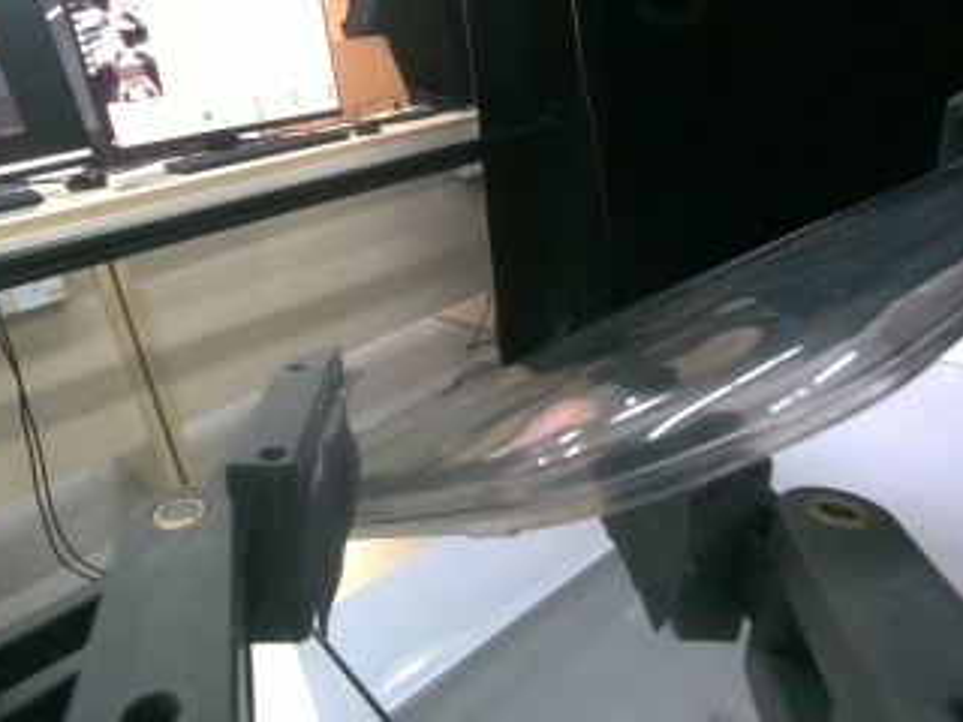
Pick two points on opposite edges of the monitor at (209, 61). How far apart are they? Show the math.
Physical size ≈ 60.5 cm
Edge pixels: (78, 84), (327, 42)
Size in pixels = √((327 − 78)² + (84 − 42)²) = 253 px
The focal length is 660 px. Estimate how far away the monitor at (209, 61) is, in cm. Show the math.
Depth = focal length × physical size ÷ size in pixels = 660 × 60.5 ÷ 253 = 157.8 cm
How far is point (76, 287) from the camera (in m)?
1.201
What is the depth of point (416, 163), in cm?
114.2
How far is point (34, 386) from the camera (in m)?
1.194
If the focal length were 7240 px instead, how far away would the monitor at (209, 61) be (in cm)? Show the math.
Depth = focal length × physical size ÷ size in pixels = 7240 × 60.5 ÷ 253 = 1731.3 cm
